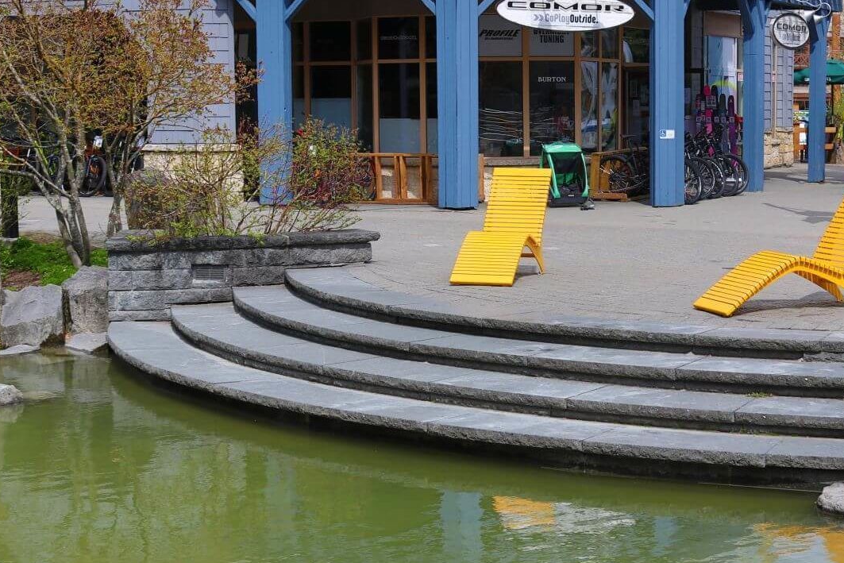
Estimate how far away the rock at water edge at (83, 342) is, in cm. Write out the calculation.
Edges: (64, 343), (107, 343)
True span ≈ 34.6 cm
Span in the image = 107 - 64 = 43 px
Focal length ≈ 1470 px
Distance = focal length × true span / span in the image = 1470 × 34.6 / 43 = 1182.8 cm
